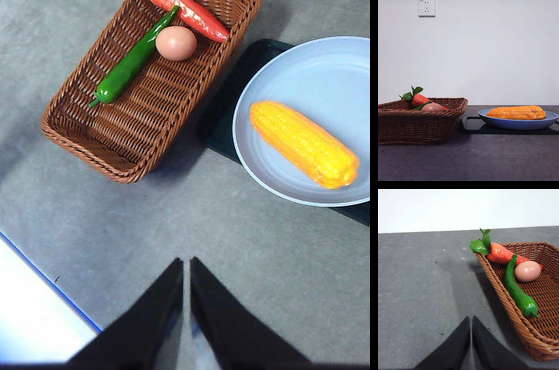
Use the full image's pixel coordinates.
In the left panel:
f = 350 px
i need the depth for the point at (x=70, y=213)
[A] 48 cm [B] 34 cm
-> A
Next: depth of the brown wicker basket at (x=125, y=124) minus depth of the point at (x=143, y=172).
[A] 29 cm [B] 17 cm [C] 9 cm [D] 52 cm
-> C
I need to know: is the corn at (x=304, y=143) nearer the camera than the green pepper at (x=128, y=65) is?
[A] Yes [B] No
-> A
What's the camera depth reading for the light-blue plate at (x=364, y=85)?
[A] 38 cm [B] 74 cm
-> A
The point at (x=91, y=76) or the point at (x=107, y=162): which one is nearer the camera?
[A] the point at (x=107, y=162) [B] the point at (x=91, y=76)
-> A
